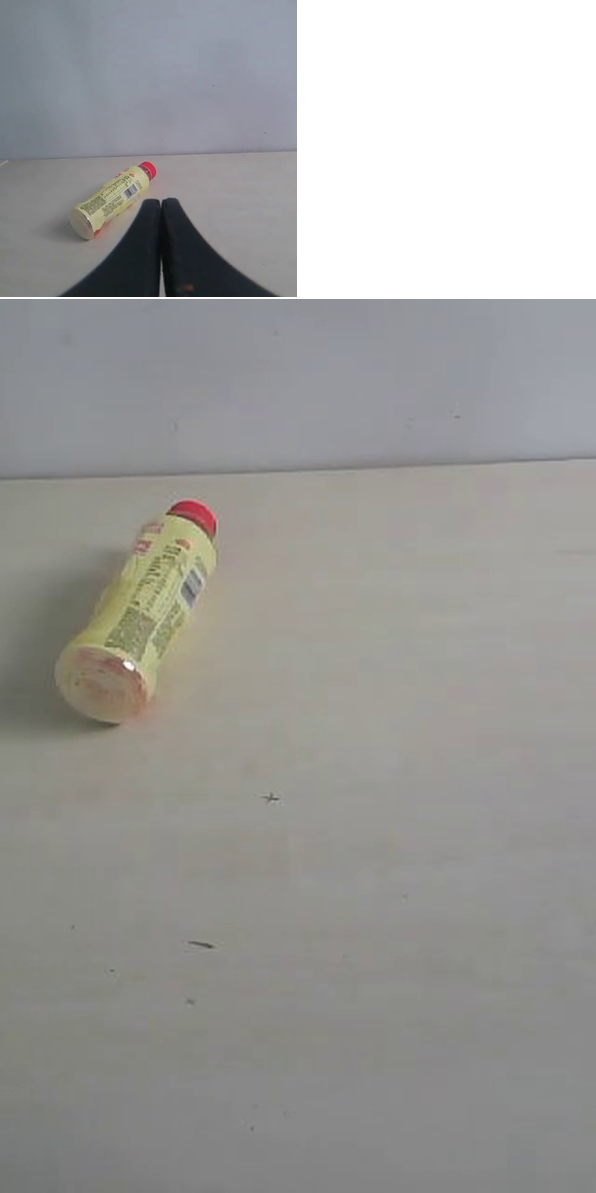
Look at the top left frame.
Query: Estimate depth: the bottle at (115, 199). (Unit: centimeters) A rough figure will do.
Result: 56 cm
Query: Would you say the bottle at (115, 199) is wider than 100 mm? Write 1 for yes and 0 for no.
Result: 0
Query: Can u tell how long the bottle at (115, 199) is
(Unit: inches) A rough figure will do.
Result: 8 in
